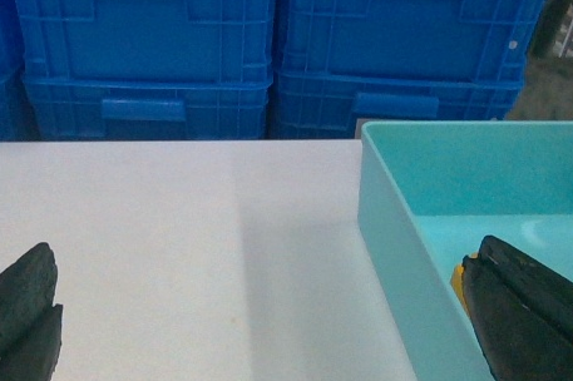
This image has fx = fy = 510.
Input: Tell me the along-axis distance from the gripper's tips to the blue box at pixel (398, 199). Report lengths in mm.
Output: about 200 mm
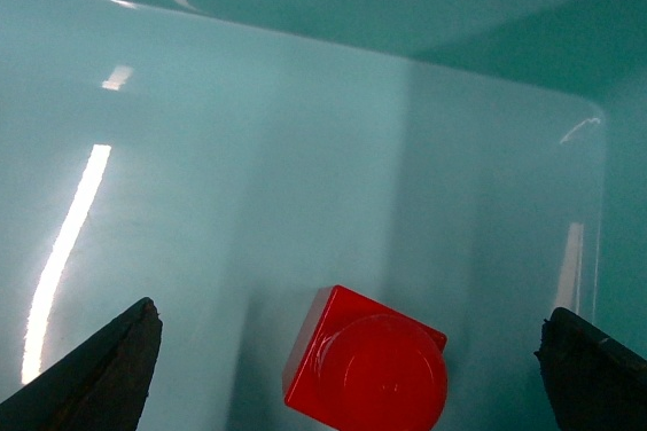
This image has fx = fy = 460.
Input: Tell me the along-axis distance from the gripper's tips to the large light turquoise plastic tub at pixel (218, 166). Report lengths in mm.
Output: about 59 mm
